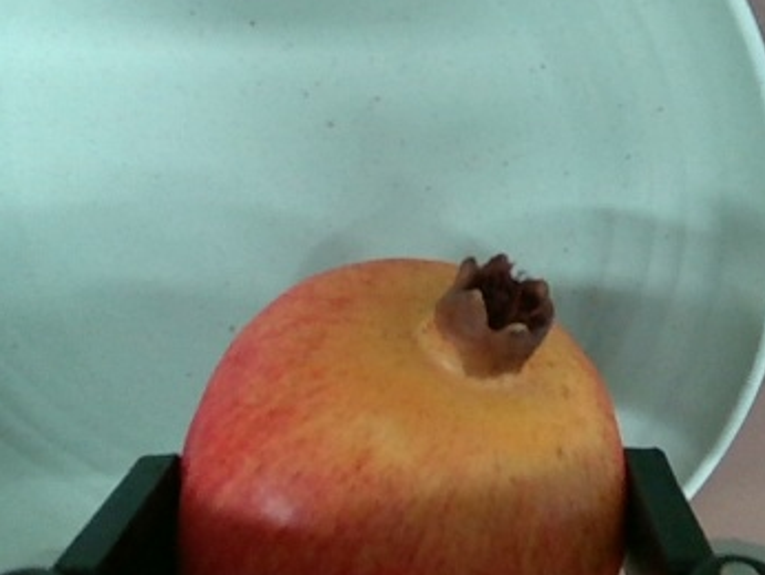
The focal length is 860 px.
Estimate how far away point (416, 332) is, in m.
0.142
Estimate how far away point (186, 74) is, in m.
0.184
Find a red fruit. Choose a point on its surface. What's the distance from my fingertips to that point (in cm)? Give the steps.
Where the fingertips would meet: at (404, 507), depth ≈ 16.4 cm
Red fruit: at (403, 456), depth ≈ 12.4 cm
Forward = object depth − fingertip depth = 12.4 − 16.4 = -4.0 cm
Right of the fingertips ≈ 0.3 cm
Down from the fingertips ≈ -2.2 cm
Total distance = √(forward² + right² + down²) = √((-4.0)² + 0.3² + (-2.2)²) = 4.6 cm
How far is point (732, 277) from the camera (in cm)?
18.1
